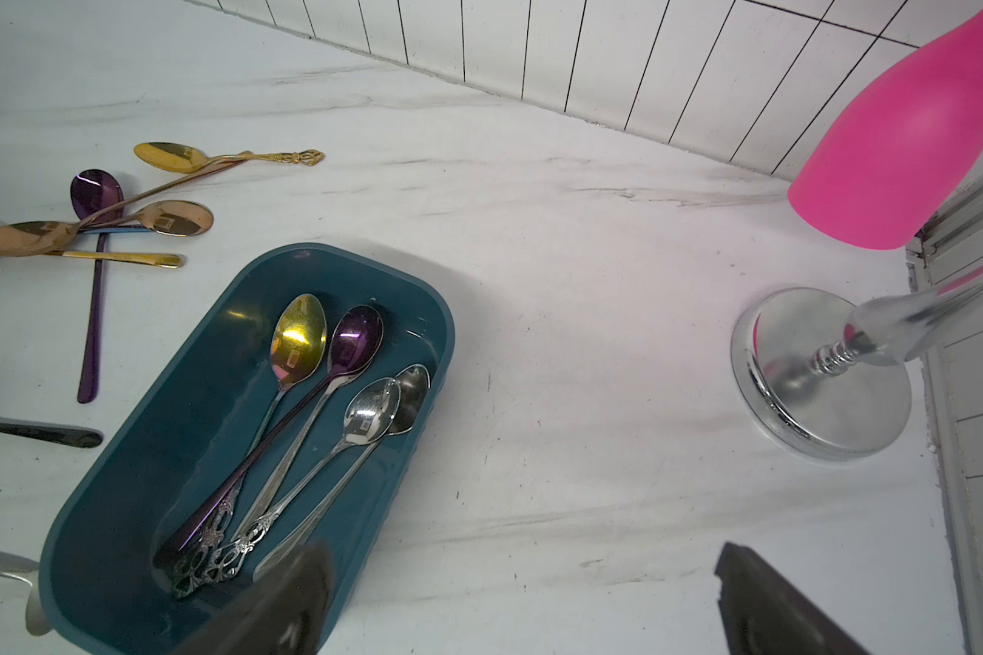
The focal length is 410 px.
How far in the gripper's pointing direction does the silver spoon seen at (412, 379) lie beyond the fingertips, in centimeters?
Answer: ~20.4 centimeters.
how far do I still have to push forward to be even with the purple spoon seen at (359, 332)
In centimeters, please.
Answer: ~22.3 centimeters.
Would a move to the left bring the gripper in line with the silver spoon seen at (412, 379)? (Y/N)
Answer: Y.
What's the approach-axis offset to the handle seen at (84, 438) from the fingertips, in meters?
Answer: ~0.169 meters.
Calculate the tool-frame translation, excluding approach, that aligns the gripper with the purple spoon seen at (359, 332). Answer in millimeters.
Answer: 130 millimeters left, 52 millimeters down.
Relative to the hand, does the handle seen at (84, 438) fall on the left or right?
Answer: Left.
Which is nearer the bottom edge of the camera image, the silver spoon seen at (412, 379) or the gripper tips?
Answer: The gripper tips.
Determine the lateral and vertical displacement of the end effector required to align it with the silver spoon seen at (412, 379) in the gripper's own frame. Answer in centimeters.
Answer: 8.7 centimeters left, 8.0 centimeters down.
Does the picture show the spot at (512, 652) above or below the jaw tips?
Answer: Below.
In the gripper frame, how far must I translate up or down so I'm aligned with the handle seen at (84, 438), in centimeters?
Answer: 10.7 centimeters down.
